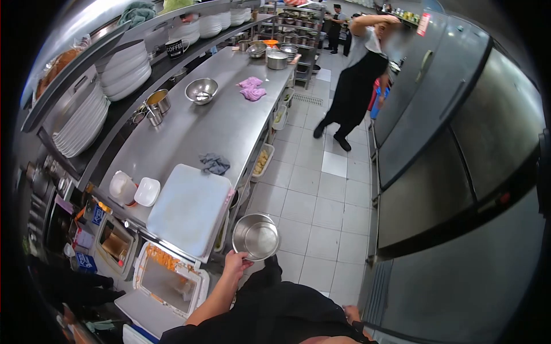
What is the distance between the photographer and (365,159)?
2.165m

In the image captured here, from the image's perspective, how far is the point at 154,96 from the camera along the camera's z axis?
107.7cm

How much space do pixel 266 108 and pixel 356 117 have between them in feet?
3.970

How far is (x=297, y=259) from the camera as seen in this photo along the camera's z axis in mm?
1466

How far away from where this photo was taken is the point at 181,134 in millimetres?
1020

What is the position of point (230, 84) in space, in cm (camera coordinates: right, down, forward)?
(-44.5, -76.4, 132.7)

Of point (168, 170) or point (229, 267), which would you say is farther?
point (168, 170)

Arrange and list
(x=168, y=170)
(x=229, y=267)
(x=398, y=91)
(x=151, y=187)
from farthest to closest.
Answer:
(x=398, y=91) > (x=168, y=170) > (x=151, y=187) > (x=229, y=267)

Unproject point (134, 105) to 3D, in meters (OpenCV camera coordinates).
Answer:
(-0.532, -0.247, 0.429)

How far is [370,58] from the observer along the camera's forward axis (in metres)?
1.130

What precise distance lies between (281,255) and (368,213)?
1083 mm

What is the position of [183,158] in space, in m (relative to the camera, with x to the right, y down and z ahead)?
(-0.570, -0.089, 0.906)

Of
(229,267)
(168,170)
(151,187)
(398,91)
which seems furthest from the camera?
(398,91)

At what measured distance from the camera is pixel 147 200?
2.292 ft

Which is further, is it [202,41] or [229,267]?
[202,41]

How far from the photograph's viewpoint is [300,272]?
142.1 centimetres

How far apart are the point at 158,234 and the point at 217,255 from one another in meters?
0.372

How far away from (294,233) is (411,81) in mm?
1975

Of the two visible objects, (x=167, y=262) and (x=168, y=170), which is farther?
(x=168, y=170)

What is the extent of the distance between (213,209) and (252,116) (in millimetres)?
680

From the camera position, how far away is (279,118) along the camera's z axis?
1.981 meters

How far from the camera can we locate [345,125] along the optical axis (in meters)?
2.007

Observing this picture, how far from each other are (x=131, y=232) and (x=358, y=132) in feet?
9.435
